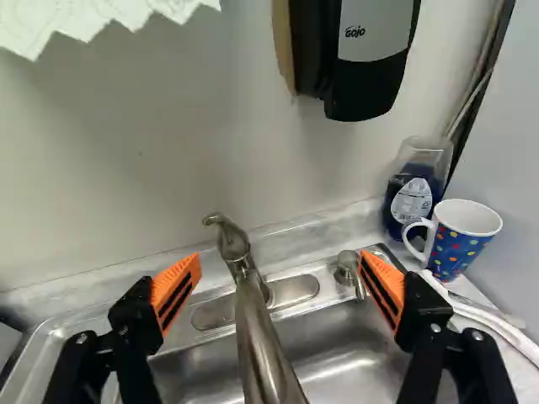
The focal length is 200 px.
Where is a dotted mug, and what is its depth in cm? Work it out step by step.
Pixel: (463, 226)
Opposite edges: (421, 261), (478, 203)
Size in the image = √((478 - 421)² + (261 - 203)²) = 81 px
Real size ≈ 13.7 cm
Depth = focal length · real size / size in the image = 200 · 13.7 / 81 = 33.8 cm
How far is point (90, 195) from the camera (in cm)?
32.0
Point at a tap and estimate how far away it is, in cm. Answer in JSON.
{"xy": [270, 382], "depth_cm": 15.2}
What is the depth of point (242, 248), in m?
0.303
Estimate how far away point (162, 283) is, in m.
0.133
